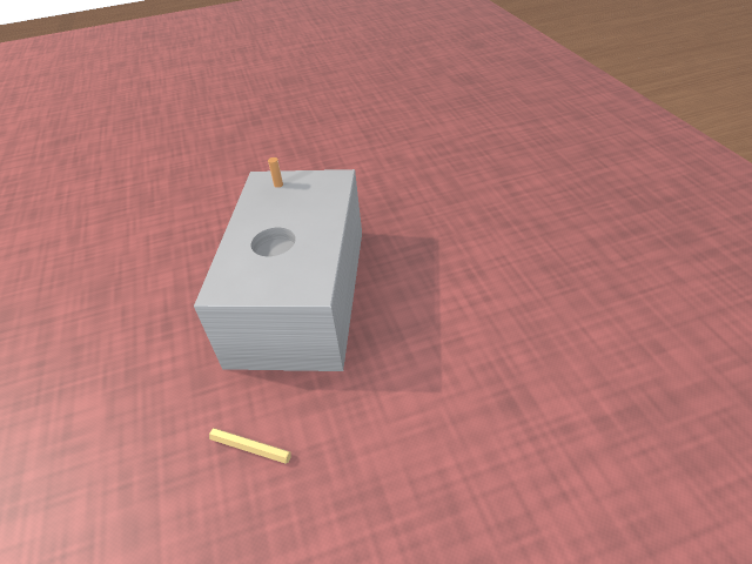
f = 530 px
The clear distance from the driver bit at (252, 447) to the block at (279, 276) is 0.04 meters.
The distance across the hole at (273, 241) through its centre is 0.03 meters.
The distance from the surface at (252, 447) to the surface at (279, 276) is 0.09 meters.
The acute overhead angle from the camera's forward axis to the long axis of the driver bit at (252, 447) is 67°.
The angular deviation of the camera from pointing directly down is 45°.
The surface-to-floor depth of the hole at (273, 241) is 0.01 meters.
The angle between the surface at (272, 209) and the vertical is 90°.
